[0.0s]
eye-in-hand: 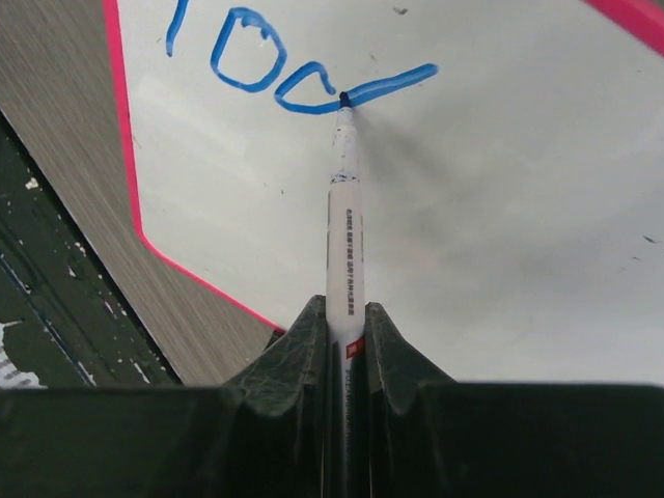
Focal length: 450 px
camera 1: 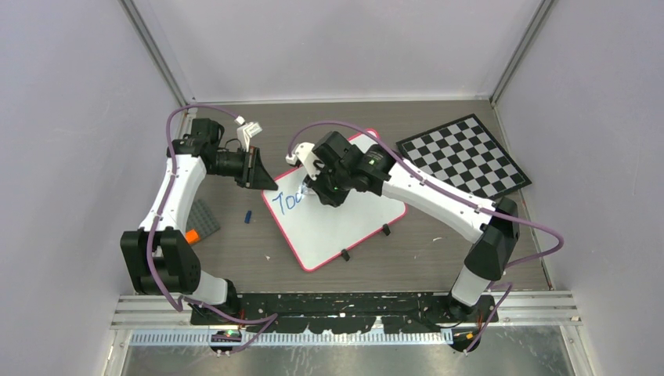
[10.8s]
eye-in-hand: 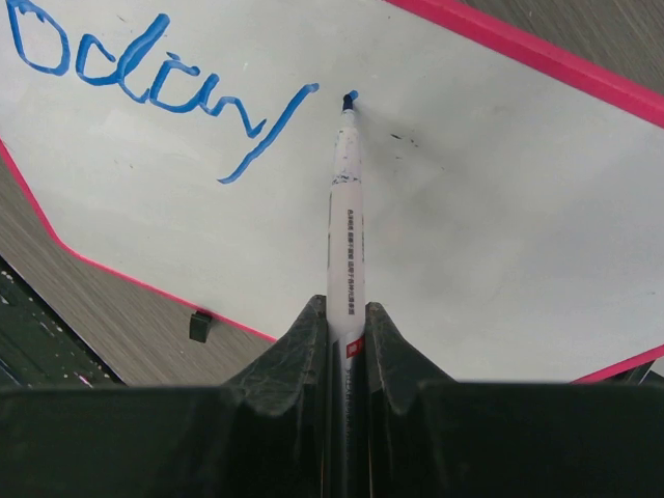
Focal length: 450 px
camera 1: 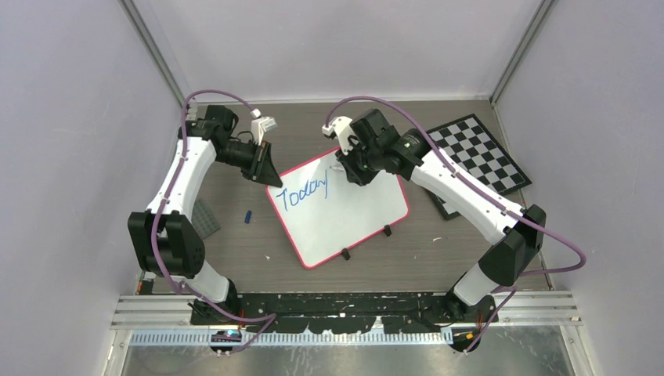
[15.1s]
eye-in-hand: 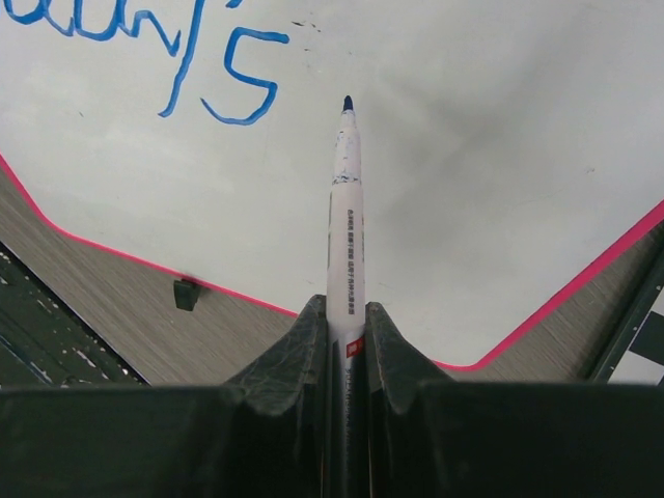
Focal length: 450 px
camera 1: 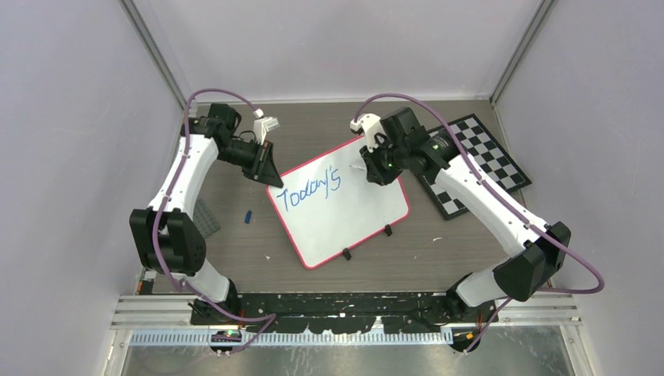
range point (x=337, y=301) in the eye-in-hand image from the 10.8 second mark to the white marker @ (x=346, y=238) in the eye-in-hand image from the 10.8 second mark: 1.8 centimetres
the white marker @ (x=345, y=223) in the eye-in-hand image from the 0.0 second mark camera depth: 12.6 centimetres
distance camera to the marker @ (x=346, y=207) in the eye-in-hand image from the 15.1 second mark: 12.7 centimetres
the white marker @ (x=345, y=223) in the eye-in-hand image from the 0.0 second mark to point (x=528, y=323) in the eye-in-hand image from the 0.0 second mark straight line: 11.7 centimetres
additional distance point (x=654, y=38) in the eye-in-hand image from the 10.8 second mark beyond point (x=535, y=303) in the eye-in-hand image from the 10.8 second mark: 11.9 centimetres
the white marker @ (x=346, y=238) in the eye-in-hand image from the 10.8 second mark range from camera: 12.3 centimetres
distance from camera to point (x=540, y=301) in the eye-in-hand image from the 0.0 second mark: 18.1 centimetres
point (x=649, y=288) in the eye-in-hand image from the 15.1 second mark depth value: 32.9 centimetres
